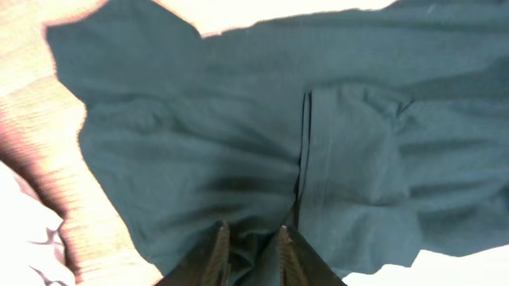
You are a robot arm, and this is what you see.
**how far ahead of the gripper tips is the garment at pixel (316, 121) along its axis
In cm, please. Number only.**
16.7

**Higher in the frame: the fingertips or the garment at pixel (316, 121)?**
the garment at pixel (316, 121)

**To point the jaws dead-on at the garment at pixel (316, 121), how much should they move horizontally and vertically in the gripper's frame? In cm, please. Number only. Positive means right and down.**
+6.1, +2.0

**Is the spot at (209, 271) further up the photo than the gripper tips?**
no

